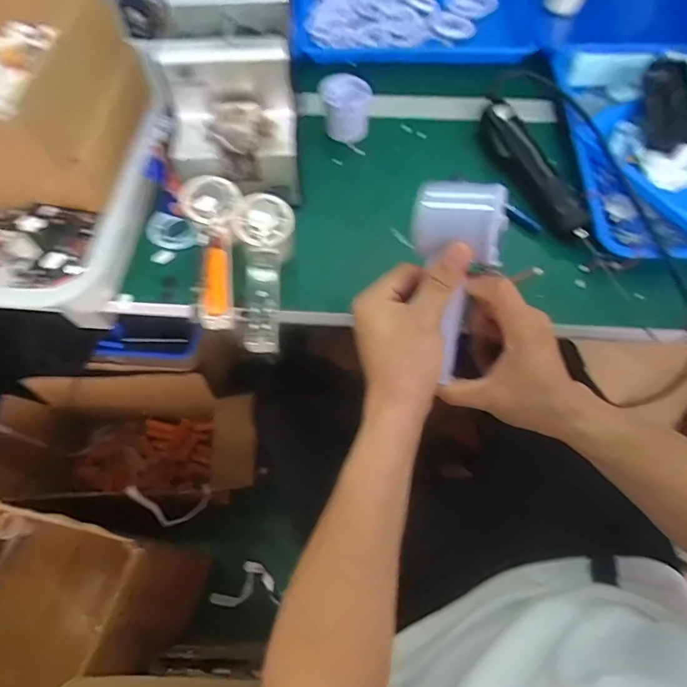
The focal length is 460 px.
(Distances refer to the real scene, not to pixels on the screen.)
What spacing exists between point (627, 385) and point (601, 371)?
0.049m

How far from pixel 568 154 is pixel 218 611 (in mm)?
1069

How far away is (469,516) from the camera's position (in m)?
0.599

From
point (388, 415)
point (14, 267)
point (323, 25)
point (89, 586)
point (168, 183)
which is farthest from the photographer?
point (89, 586)

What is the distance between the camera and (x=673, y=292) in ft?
1.460

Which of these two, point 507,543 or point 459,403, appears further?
point 507,543

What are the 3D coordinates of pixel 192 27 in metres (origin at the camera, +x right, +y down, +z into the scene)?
(-0.160, -0.336, 0.484)

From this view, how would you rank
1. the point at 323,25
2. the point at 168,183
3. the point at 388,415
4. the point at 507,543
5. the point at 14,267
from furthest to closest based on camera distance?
1. the point at 323,25
2. the point at 507,543
3. the point at 168,183
4. the point at 14,267
5. the point at 388,415

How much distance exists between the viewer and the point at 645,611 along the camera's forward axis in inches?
16.56

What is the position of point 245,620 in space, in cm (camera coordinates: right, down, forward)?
(-21.4, 60.3, 99.2)

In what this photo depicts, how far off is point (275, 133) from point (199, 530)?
0.869 metres

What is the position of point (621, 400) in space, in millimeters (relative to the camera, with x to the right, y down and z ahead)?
(472, 96, 772)

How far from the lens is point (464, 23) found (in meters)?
0.682

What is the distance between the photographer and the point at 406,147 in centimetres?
57.4

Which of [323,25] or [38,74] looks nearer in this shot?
[38,74]

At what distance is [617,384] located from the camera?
29.60 inches

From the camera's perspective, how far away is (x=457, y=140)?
1.836 ft

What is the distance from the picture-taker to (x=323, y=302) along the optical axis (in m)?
0.629

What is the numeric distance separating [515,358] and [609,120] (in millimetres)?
375

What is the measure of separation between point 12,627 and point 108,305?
896mm

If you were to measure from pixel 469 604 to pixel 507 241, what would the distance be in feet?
1.268

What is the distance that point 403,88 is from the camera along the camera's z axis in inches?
26.55

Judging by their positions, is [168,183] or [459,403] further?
[168,183]
